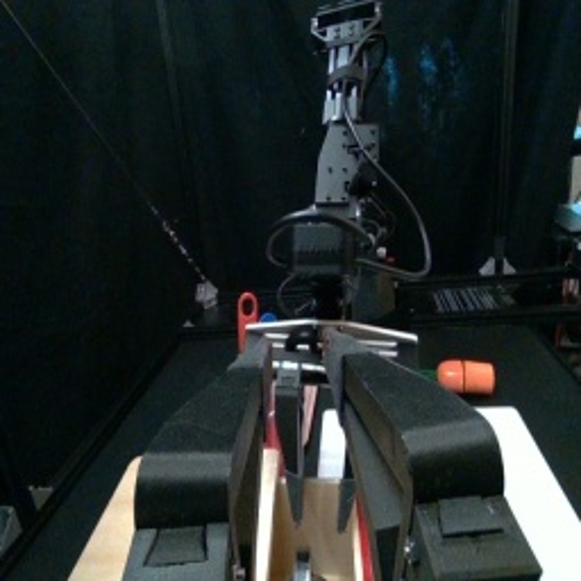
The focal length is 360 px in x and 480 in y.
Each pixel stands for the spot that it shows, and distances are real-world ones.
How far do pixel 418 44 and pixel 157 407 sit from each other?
0.775 metres

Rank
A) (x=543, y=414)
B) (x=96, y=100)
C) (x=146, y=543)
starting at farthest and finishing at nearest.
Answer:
(x=96, y=100) → (x=543, y=414) → (x=146, y=543)

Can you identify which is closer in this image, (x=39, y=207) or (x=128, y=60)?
(x=39, y=207)

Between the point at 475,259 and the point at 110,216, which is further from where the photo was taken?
the point at 475,259

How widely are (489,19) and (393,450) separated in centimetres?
90.7

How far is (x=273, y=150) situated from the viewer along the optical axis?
2.885 ft

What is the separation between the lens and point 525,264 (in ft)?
2.782

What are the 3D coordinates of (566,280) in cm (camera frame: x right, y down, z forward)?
(61.6, -1.8, 78.3)

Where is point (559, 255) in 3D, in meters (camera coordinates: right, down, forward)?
(0.636, -0.063, 0.829)

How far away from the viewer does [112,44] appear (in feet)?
2.124

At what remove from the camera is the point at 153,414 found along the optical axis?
58.9 cm

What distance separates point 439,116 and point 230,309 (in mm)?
600

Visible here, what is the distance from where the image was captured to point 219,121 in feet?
2.880

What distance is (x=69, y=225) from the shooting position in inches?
20.77

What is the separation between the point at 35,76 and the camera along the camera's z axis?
1.586 ft

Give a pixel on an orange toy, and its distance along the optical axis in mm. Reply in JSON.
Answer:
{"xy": [466, 375], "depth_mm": 518}

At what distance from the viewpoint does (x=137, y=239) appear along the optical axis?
2.257ft
